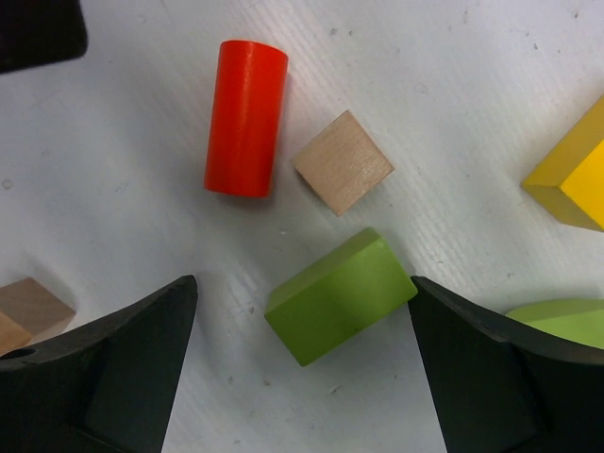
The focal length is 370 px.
Suppose someone at the camera is told the lime green block at 340,295 is leftward of the red-orange cylinder at 246,117. Were they told the truth? -> no
Suppose something hits the tan cube at 342,163 on the side opposite the red-orange cylinder at 246,117. Does the tan cube at 342,163 move right or left in the image? -> left
